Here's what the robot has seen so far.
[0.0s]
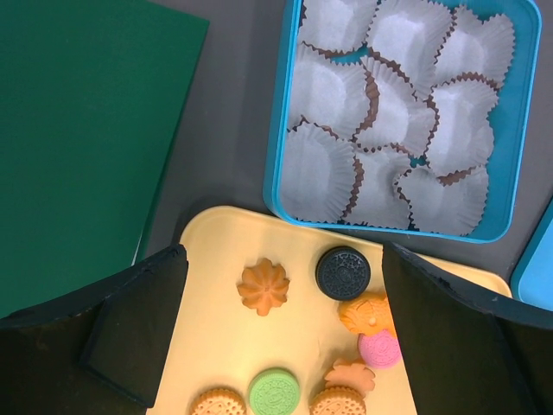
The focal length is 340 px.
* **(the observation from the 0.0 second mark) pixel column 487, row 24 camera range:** 10 inches
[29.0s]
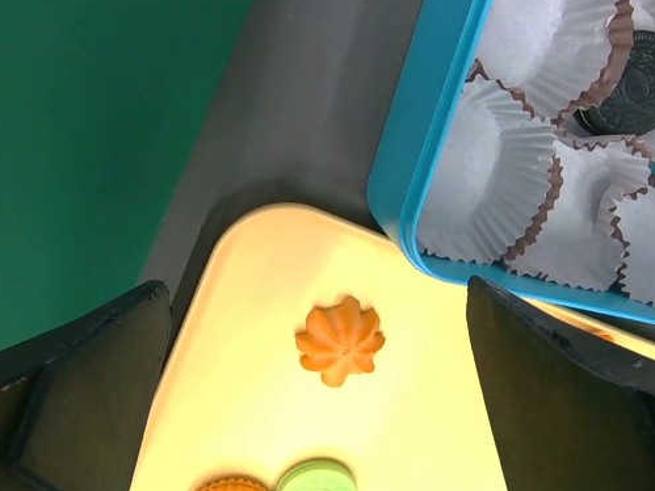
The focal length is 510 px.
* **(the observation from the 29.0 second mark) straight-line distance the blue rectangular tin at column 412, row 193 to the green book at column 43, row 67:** 5 inches
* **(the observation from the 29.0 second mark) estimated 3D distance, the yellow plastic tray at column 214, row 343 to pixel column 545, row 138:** 7 inches
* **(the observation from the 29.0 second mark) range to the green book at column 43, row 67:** 7 inches
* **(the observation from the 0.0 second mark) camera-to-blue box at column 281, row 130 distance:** 9 inches
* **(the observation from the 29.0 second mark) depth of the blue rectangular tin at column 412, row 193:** 7 inches
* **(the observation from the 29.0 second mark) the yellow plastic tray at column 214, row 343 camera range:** 10 inches
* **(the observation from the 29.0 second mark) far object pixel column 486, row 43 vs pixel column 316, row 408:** pixel column 316, row 408
